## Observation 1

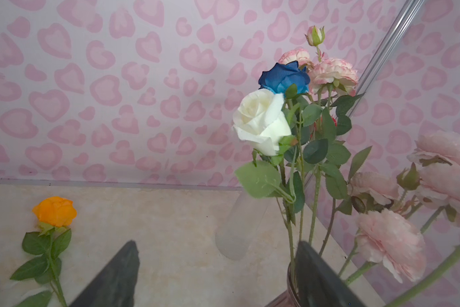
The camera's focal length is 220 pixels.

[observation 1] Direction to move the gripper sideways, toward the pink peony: right.
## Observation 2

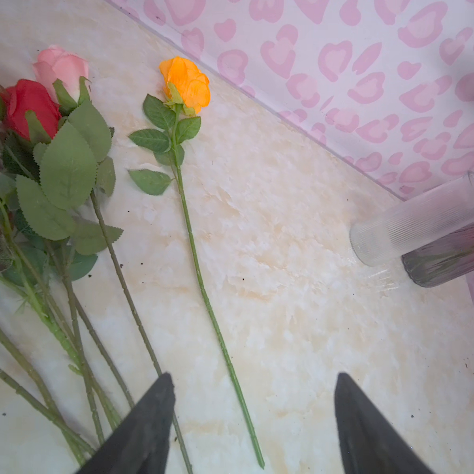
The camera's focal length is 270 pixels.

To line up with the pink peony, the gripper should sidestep left.
